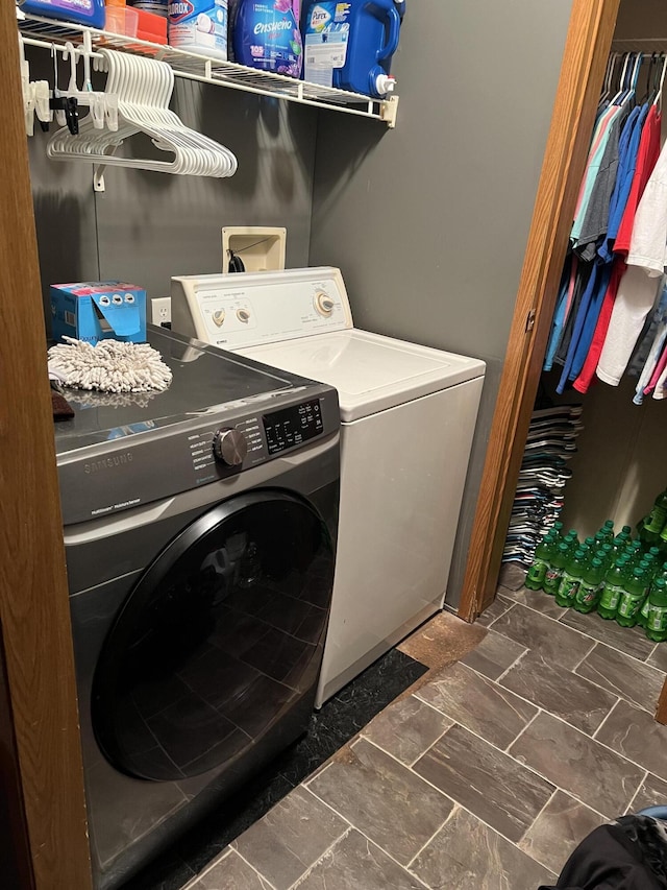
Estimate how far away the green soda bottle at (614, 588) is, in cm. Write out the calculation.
Endpoints: (621, 557), (603, 618)
Actual size ≈ 21.3 cm
Apparent size = sqrt((621 - 603)^2 + (618 - 557)^2) = 64 px
Focal length ≈ 650 px
Depth = focal length * actual size / apparent size = 650 * 21.3 / 64 = 216.3 cm
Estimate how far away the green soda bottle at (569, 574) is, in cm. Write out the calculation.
Endpoints: (581, 548), (561, 606)
Actual size ≈ 21.3 cm
Apparent size = sqrt((581 - 561)^2 + (606 - 548)^2) = 61 px
Depth = focal length * actual size / apparent size = 650 * 21.3 / 61 = 227.0 cm
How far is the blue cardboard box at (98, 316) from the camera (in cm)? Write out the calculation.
Endpoints: (50, 312), (146, 312)
Actual size ≈ 20.4 cm
Apparent size = 146 - 50 = 96 px
Depth = focal length * actual size / apparent size = 650 * 20.4 / 96 = 138.1 cm
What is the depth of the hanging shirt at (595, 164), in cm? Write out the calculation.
Endpoints: (614, 105), (570, 241)
Actual size ≈ 39.4 cm
Apparent size = sqrt((614 - 570)^2 + (241 - 105)^2) = 143 px
Depth = focal length * actual size / apparent size = 650 * 39.4 / 143 = 179.1 cm
